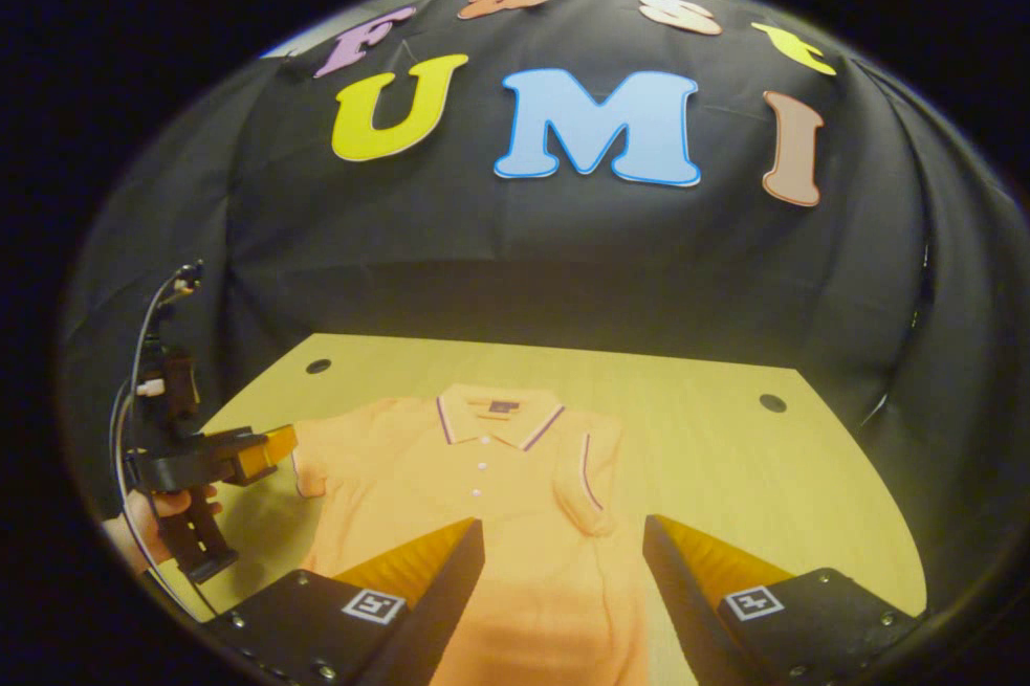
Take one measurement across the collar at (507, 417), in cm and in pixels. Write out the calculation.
Real size ≈ 14.6 cm
Edges: (439, 413), (553, 421)
Apparent size = sqrt((553 - 439)^2 + (421 - 413)^2) = 114 px
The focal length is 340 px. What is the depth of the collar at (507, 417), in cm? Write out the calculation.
Depth = focal length * real size / apparent size = 340 * 14.6 / 114 = 43.5 cm
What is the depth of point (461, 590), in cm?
10.0
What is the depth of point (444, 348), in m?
0.576
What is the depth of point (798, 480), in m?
0.331
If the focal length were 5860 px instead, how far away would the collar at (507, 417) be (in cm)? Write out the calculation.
Depth = focal length * real size / apparent size = 5860 * 14.6 / 114 = 750.5 cm
